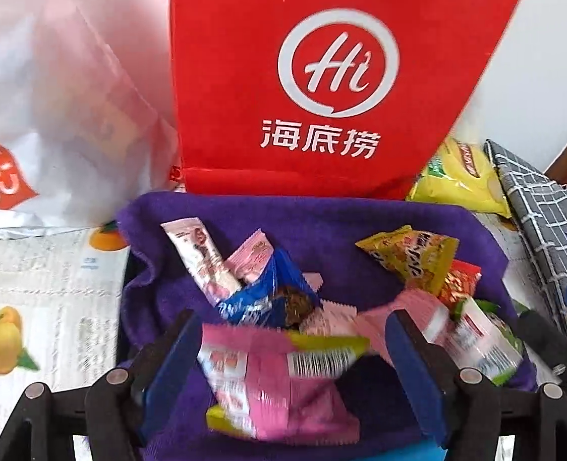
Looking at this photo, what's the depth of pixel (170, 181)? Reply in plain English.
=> Seen from the camera, pixel (170, 181) lies at a depth of 29.2 centimeters.
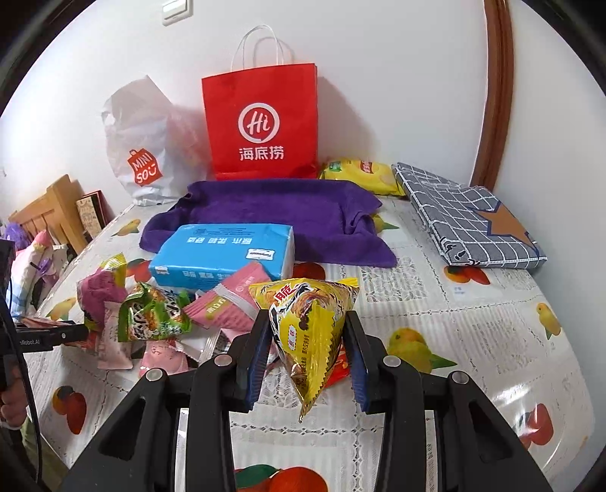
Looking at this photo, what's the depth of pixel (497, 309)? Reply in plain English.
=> Seen from the camera, pixel (497, 309) lies at a depth of 22.0 centimeters.
